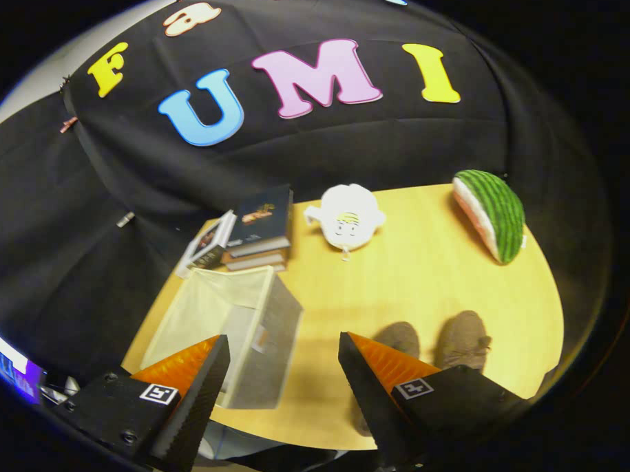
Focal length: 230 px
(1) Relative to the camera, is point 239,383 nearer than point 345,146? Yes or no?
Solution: Yes.
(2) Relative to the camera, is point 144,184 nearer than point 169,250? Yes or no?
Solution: Yes.
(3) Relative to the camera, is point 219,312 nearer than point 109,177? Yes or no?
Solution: Yes.
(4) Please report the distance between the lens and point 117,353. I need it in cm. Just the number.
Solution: 56.3
